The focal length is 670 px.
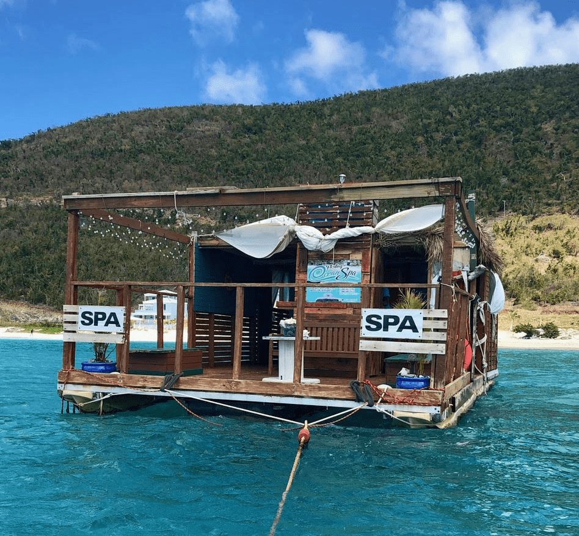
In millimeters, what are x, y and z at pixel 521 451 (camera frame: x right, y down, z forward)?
(3162, 2501, 9055)

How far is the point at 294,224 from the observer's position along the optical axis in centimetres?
1178

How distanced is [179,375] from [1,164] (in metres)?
78.3

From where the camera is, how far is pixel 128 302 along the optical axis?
10133mm

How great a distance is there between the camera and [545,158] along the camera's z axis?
63.7 metres

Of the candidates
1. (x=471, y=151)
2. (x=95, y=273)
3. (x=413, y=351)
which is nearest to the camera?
(x=413, y=351)

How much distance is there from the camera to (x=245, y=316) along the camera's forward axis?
15.2 m

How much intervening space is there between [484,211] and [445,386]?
46.1 meters

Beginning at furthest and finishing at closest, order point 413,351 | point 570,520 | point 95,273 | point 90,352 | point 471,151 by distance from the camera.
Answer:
point 471,151
point 95,273
point 90,352
point 413,351
point 570,520

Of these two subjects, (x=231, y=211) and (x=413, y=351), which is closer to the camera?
(x=413, y=351)

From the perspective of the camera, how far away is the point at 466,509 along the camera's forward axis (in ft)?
21.5

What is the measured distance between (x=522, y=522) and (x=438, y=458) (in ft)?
6.92

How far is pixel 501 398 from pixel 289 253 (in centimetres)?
573

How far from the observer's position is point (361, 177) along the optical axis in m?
65.6

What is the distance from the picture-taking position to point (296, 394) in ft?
29.1

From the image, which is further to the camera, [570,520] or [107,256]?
[107,256]

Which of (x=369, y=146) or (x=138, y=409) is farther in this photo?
(x=369, y=146)

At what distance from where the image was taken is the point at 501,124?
71.9 meters

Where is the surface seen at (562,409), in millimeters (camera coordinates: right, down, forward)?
(5394, 2784, 13133)

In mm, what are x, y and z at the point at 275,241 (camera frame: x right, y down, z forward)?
(-243, -475, 11758)

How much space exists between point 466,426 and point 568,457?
1.84m

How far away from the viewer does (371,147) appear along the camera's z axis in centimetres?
7450

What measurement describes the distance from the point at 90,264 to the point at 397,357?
38975 millimetres
